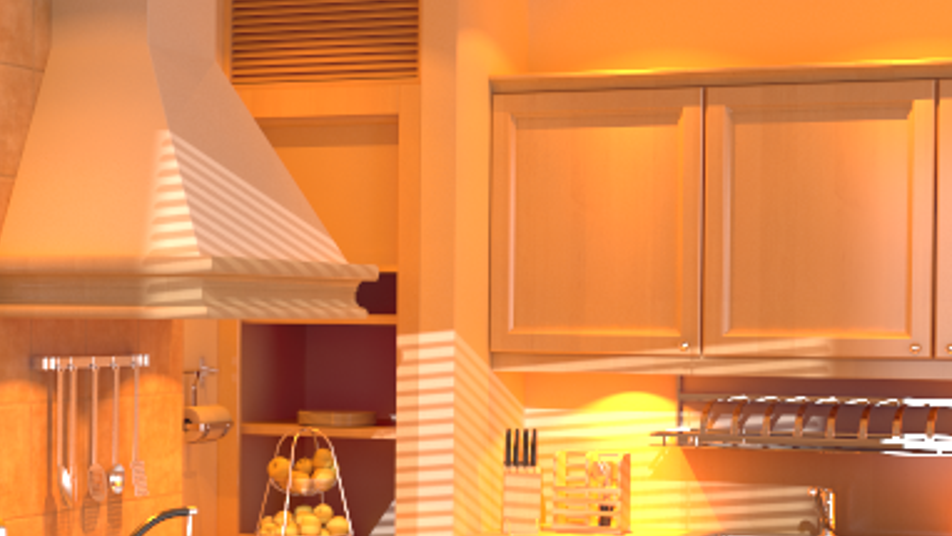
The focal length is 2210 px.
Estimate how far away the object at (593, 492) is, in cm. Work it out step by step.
Opposite edges: (544, 492), (630, 492)
Real size ≈ 24.0 cm
Size in pixels = 630 − 544 = 86 px
Depth = focal length × real size / size in pixels = 2210 × 24.0 / 86 = 616.7 cm
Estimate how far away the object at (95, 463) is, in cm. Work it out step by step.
Opposite edges: (97, 357), (96, 501)
Real size ≈ 33.5 cm
Size in pixels = √((97 − 96)² + (501 − 357)²) = 144 px
Depth = focal length × real size / size in pixels = 2210 × 33.5 / 144 = 514.1 cm
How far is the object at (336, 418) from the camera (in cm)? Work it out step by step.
Opposite edges: (297, 418), (375, 419)
Real size ≈ 21.8 cm
Size in pixels = √((375 − 297)² + (419 − 418)²) = 78 px
Depth = focal length × real size / size in pixels = 2210 × 21.8 / 78 = 617.7 cm
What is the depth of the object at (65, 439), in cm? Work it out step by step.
Opposite edges: (64, 360), (67, 503)
Real size ≈ 32.2 cm
Size in pixels = √((67 − 64)² + (503 − 360)²) = 143 px
Depth = focal length × real size / size in pixels = 2210 × 32.2 / 143 = 497.6 cm
